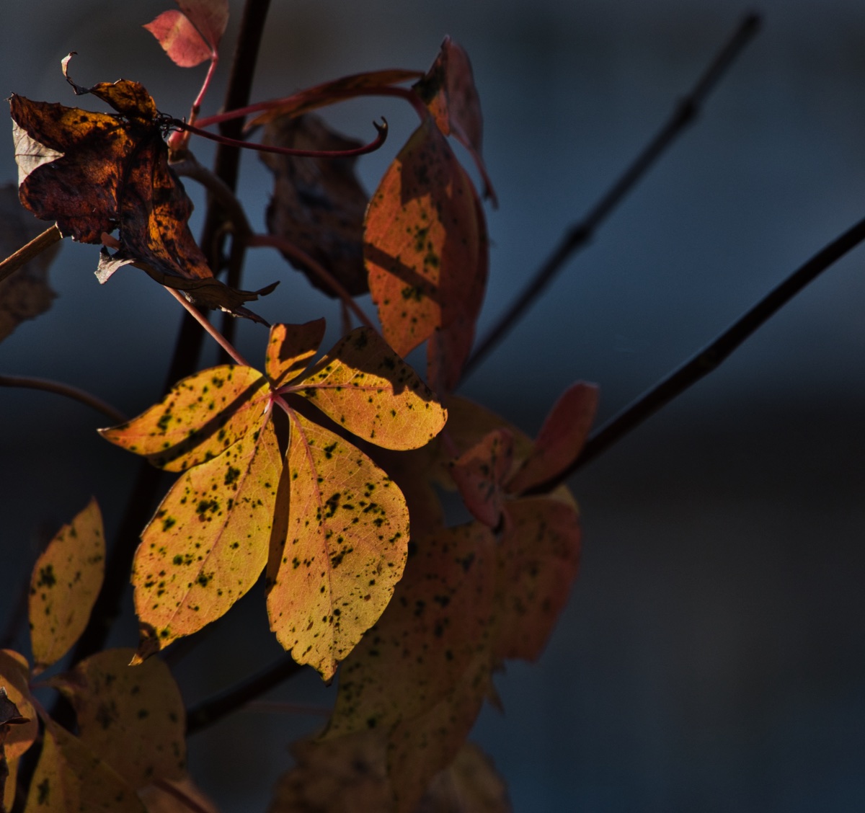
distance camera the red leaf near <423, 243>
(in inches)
The camera is 10.9 in from the red leaf near <423, 243>.

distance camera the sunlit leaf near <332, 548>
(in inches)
The camera is 9.7 in from the sunlit leaf near <332, 548>.

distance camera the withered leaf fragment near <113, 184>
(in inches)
The camera is 9.3 in from the withered leaf fragment near <113, 184>.

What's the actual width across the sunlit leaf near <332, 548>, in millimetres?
My estimate is 24 mm.

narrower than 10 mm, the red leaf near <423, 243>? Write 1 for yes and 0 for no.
0

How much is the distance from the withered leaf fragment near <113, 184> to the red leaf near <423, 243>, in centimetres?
About 6.9 cm, straight-line.

